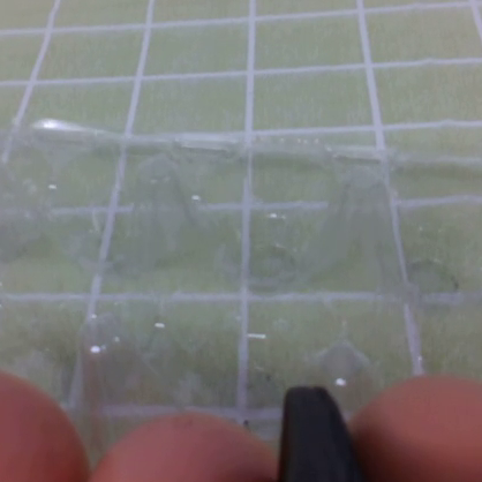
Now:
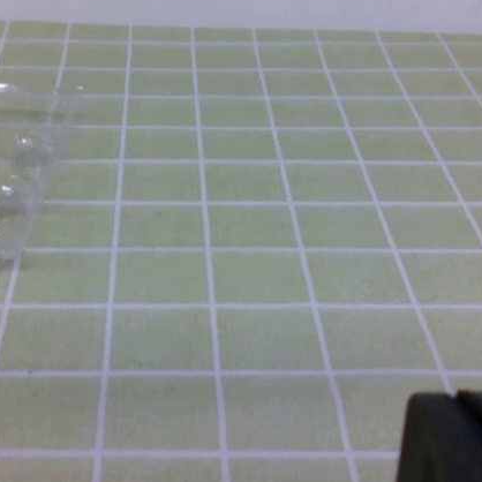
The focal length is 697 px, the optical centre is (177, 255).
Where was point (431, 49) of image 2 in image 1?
out of view
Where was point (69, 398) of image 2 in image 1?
out of view
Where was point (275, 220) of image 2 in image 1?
out of view
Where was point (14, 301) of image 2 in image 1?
out of view
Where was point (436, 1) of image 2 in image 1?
out of view
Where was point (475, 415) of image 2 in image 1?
on the gripper
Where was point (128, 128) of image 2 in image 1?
out of view
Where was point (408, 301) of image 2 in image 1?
out of view
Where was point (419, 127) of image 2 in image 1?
out of view
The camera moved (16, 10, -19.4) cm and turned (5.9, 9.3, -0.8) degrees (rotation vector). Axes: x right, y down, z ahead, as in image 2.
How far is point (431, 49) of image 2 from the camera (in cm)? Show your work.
Match in image 1: out of view, so can't triangulate
Estimated depth ≈ 53.1 cm
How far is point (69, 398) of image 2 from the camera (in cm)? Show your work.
Match in image 1: out of view, so can't triangulate
Estimated depth ≈ 28.7 cm
